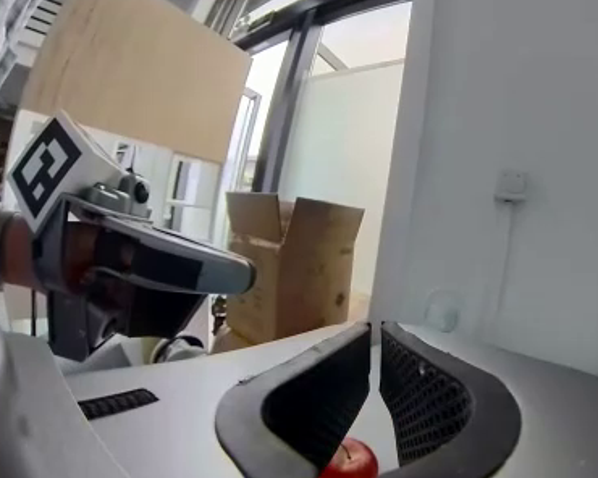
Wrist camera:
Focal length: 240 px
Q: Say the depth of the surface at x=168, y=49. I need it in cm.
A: 95.9 centimetres
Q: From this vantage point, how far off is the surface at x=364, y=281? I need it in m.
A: 1.053 metres
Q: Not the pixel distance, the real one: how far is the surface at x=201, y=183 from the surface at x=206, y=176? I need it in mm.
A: 44 millimetres
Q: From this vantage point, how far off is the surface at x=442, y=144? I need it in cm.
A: 59.9 centimetres
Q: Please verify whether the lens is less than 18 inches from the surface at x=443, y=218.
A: Nope
